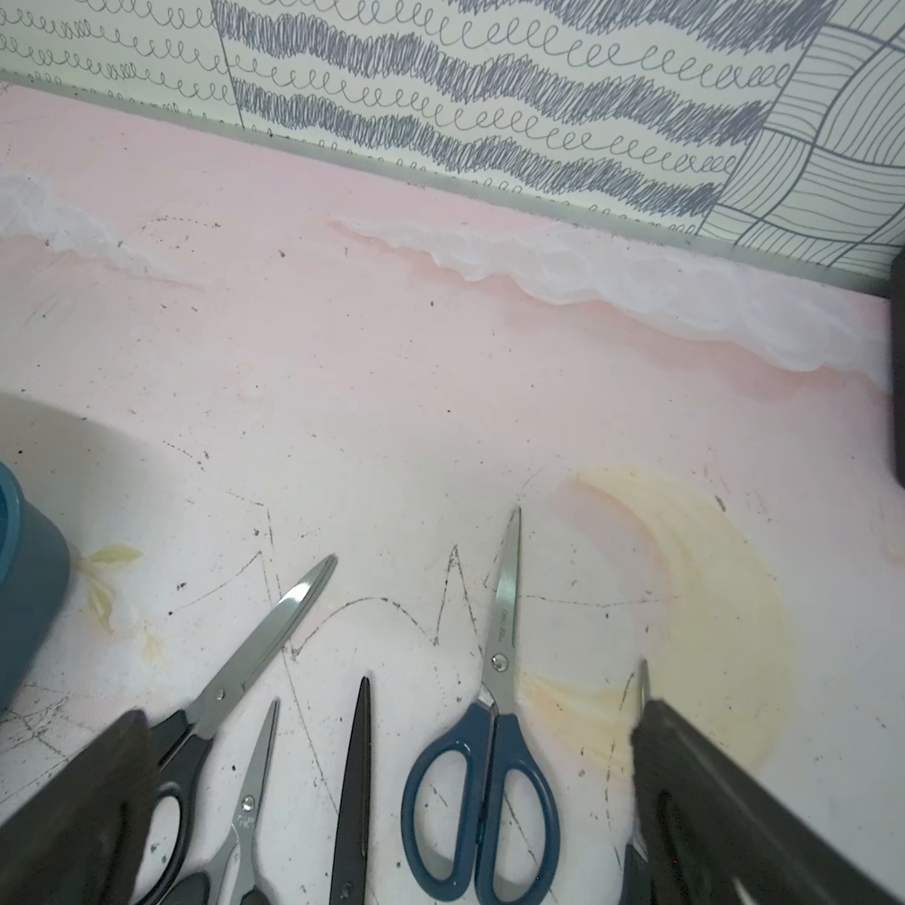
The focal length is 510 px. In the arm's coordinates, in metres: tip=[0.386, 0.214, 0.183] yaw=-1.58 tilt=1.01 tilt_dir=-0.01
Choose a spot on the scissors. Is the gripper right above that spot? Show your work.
Scissors: at (488, 740)
Spot straight below the gripper: (388, 757)
Error right in the picture ≈ 0.046 m
Error up in the picture ≈ 0.006 m
Picture right, in the arm's axes = (cos(yaw), sin(yaw)) = (cos(-1.58), sin(-1.58)) = (-0.009, -1.000)
Picture up, in the arm's axes = (-sin(yaw), cos(yaw)) = (1.000, -0.009)
Move = error right · picture right + error up · picture up = 0.046 · (-0.009, -1.000) + 0.006 · (1.000, -0.009) = (0.006, -0.046) m
New position = tip + move = (0.386, 0.214) + (0.006, -0.046) = (0.392, 0.168) m
Length of the move = √(0.006² + (-0.046)²) = 0.046 m
Lined up (within 0.02 m)? 0.046 ≥ 0.02, so no
